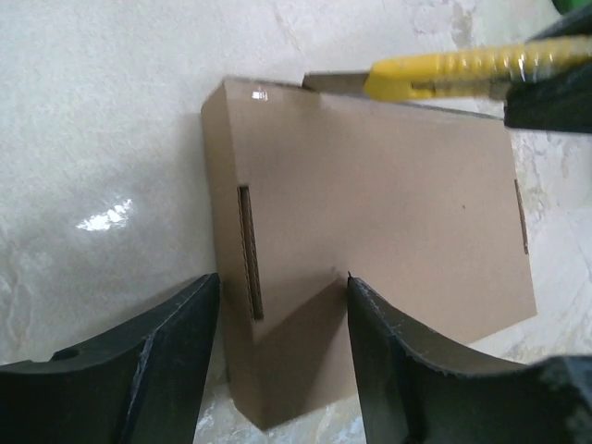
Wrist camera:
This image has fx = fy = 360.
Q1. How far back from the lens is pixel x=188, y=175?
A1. Roughly 15.5 centimetres.

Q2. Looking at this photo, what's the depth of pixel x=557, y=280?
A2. Roughly 33.2 centimetres.

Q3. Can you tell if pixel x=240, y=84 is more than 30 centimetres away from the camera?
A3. No.

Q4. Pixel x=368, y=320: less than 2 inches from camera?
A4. No.

